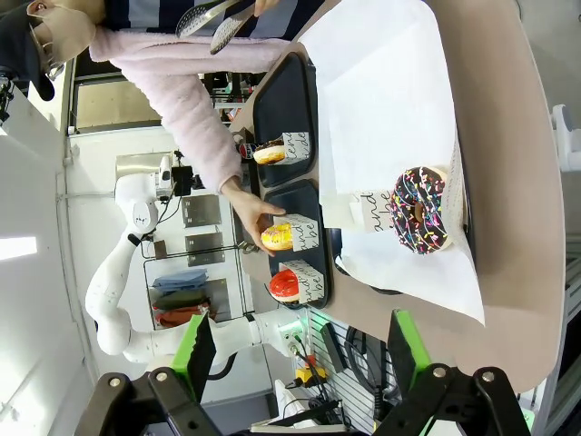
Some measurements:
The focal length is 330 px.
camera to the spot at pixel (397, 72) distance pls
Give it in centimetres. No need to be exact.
37cm

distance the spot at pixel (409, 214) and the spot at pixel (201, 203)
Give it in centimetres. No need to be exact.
263cm

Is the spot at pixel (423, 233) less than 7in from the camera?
no

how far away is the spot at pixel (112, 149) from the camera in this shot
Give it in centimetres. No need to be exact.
246cm

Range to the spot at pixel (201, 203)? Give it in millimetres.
2802mm

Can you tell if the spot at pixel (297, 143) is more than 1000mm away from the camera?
no

